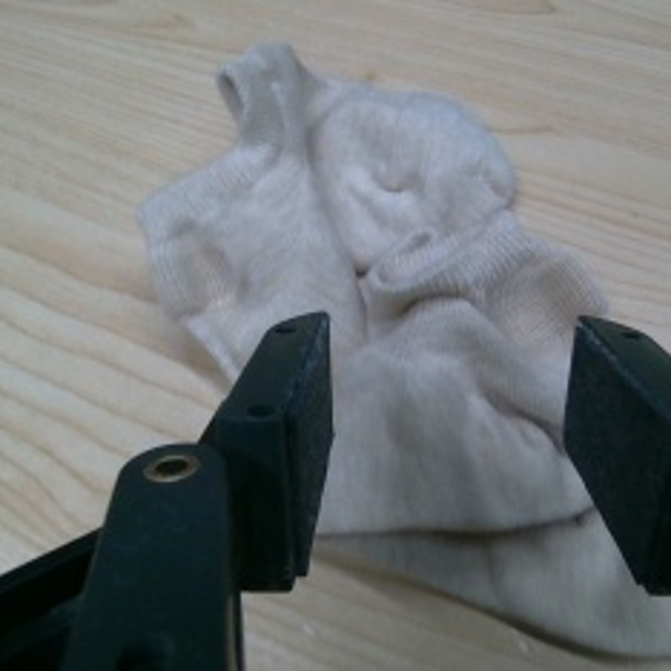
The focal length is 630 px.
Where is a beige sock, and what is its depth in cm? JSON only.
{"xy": [345, 222], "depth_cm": 18.3}
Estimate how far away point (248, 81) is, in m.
0.164
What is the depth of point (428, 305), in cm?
15.2
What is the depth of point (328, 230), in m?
0.167
